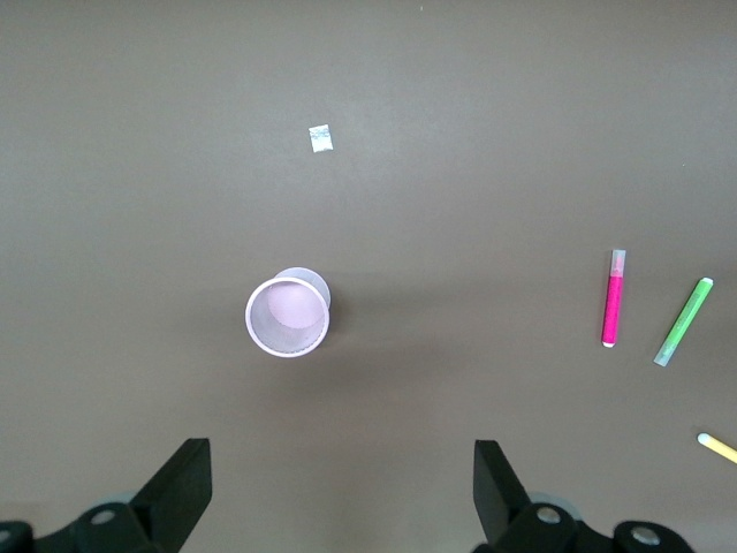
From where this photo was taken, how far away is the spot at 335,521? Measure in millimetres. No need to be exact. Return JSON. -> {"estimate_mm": 643}
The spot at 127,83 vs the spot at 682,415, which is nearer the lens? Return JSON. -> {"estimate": "spot at 127,83"}
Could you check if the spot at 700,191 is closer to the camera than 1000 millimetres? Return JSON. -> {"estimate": true}
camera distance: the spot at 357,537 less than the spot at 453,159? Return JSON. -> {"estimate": false}
